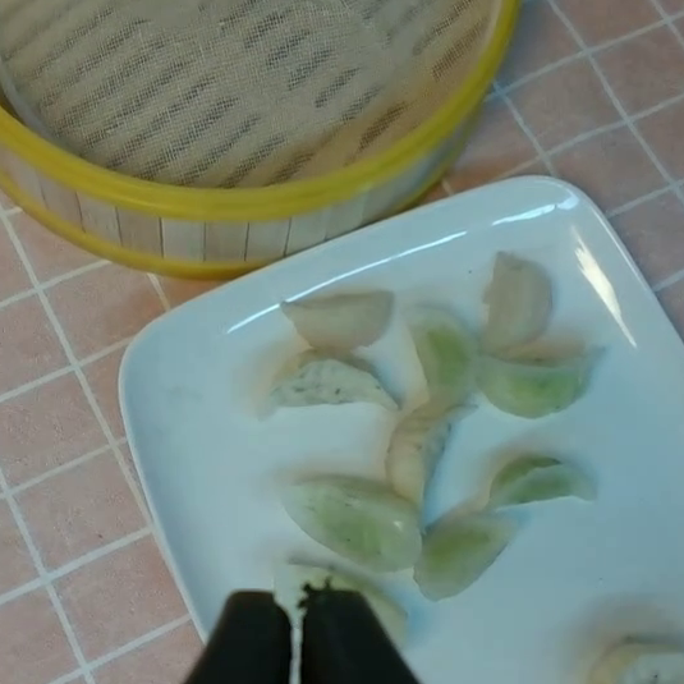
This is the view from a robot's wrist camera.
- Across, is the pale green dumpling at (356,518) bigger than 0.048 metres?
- No.
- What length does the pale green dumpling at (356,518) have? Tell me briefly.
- Estimated 0.057 metres.
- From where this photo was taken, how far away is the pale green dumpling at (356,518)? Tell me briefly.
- Somewhere near 0.467 metres.
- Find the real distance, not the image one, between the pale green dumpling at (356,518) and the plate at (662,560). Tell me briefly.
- 0.131 metres or so.
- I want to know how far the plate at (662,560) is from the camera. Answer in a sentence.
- That's 0.481 metres.
